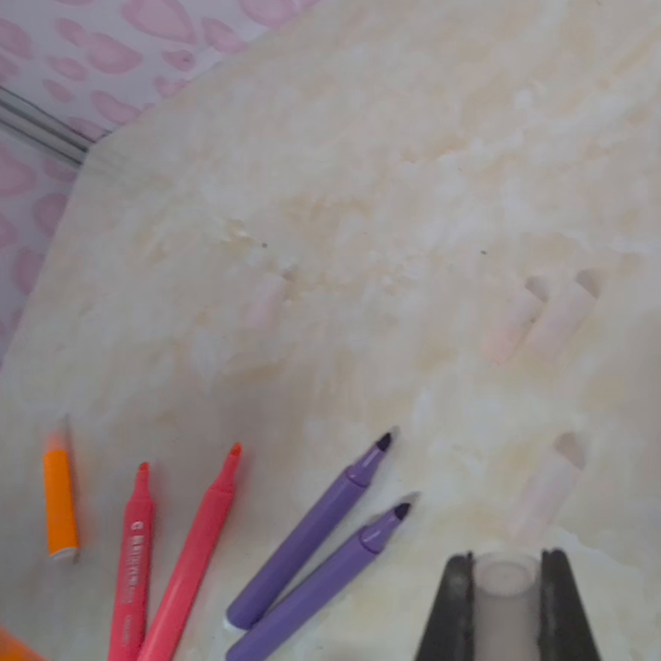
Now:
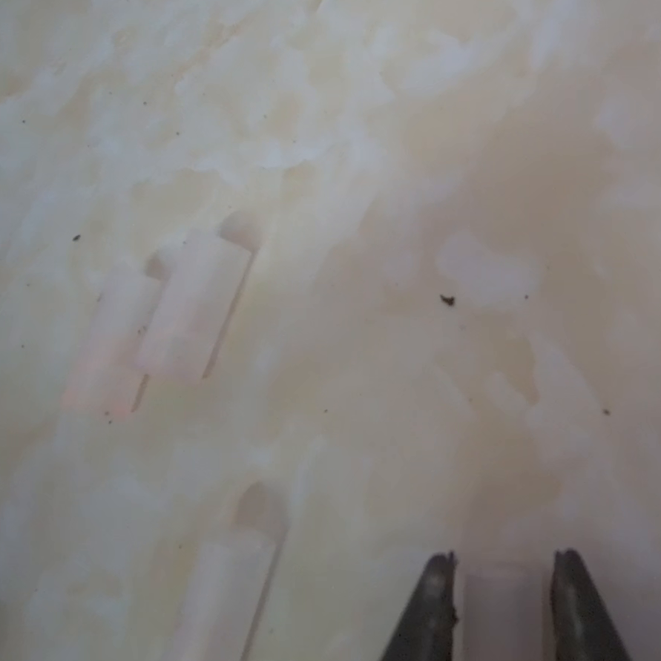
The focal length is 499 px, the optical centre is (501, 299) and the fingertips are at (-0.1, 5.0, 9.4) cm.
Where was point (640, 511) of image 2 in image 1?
out of view
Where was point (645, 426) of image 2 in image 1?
out of view
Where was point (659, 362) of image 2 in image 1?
out of view
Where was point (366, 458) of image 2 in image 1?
[641, 443]
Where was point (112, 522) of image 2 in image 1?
[483, 421]
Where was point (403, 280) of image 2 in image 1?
out of view
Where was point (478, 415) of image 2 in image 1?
out of view
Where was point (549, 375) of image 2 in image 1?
out of view
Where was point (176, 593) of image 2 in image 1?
[514, 472]
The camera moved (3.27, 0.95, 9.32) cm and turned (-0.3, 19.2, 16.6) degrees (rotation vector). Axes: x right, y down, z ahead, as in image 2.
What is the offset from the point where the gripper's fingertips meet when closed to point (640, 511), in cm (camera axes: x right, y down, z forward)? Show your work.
Same point in image 1: out of view, so can't triangulate
Depth by eye ≈ 9.8 cm
Right of the camera ≈ 2.7 cm
Down from the camera ≈ 3.9 cm
From the fingertips = (right, down, depth) - fingertips = (2.7, 3.9, 9.8) - (-0.1, 5.0, 9.4) = (2.8, -1.1, 0.4) cm
Is that point where the fingertips would close? maybe
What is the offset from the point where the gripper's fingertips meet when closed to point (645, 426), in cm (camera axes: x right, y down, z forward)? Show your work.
Same point in image 1: out of view, so can't triangulate
Depth by eye ≈ 10.1 cm
Right of the camera ≈ 2.9 cm
Down from the camera ≈ 2.4 cm
From the fingertips = (right, down, depth) - fingertips = (2.9, 2.4, 10.1) - (-0.1, 5.0, 9.4) = (3.0, -2.6, 0.7) cm
Is that point where the fingertips would close? no
